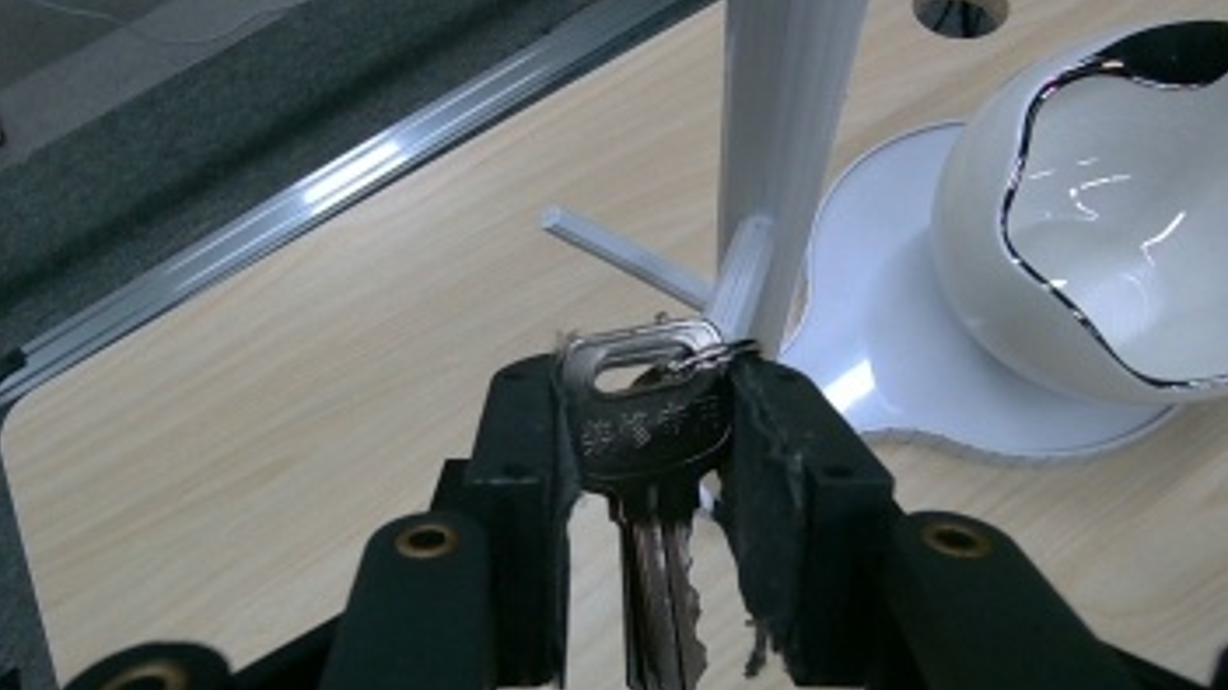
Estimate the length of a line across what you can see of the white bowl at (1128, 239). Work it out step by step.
Physical size ≈ 12.1 cm
Opposite edges: (1128, 36), (1128, 401)
Apparent size = 401 - 36 = 365 px
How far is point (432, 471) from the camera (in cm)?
34.6
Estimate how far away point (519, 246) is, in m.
0.39
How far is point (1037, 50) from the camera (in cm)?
39.9
